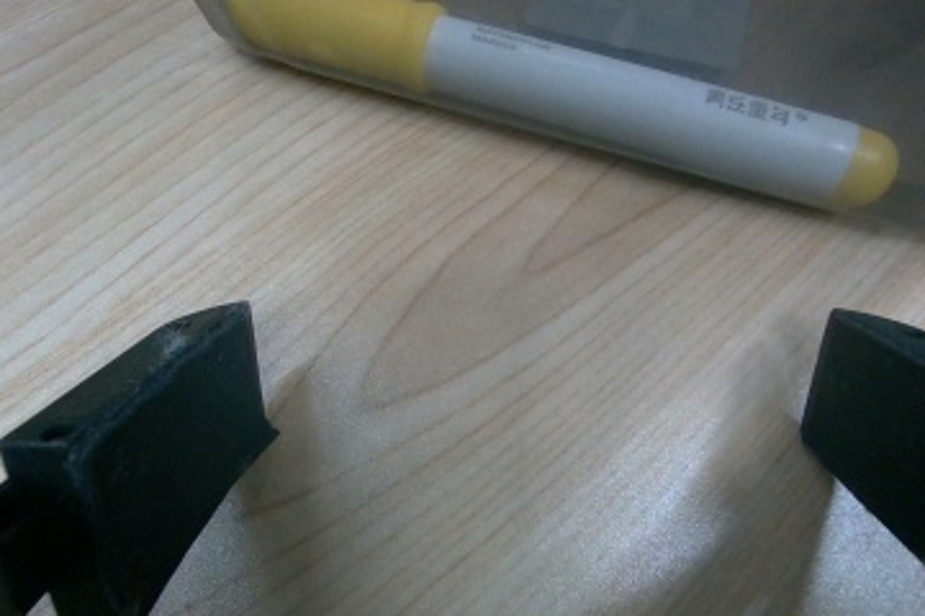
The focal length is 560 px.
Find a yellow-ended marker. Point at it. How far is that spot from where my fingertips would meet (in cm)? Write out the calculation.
Where the fingertips would meet: at (528, 345), depth ≈ 11.4 cm
Yellow-ended marker: at (720, 134), depth ≈ 10.6 cm
Ahead = object depth − fingertip depth = 10.6 − 11.4 = -0.8 cm
Right of the fingertips ≈ 3.6 cm
Down from the fingertips ≈ -4.1 cm
Distance = √(ahead² + right² + down²) = √((-0.8)² + 3.6² + (-4.1)²) = 5.5 cm
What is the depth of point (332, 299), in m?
0.11
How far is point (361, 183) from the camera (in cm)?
12.0
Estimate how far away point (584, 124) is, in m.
0.11
